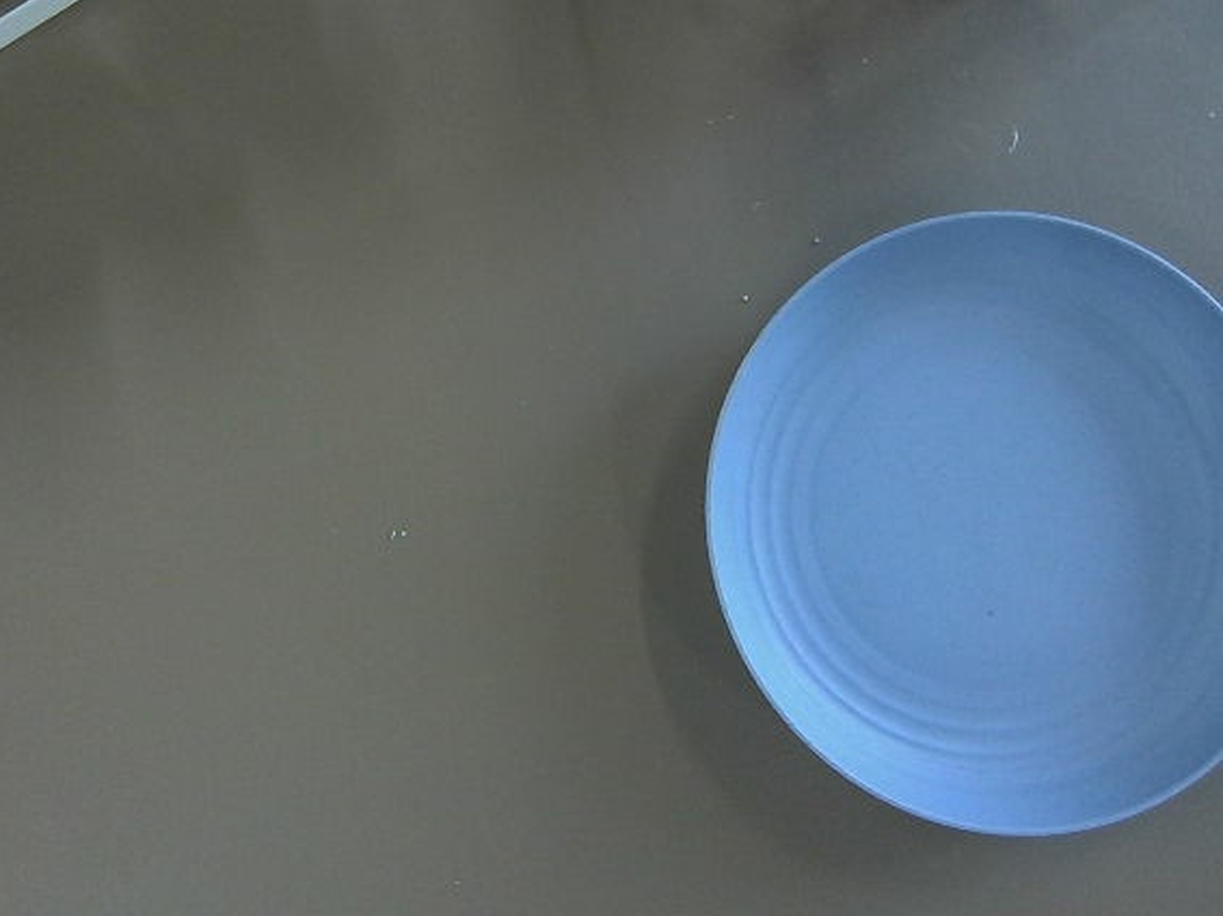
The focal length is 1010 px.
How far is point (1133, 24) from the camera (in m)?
0.414
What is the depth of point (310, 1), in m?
0.407
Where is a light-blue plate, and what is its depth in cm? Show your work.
Position in the image: (984, 528)
Endpoints: (963, 214), (963, 828)
Size in pixels = 828 - 214 = 614 px
True size ≈ 22.5 cm
Distance from the camera = focal length · true size / size in pixels = 1010 · 22.5 / 614 = 37.0 cm
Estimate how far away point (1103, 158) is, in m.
0.410
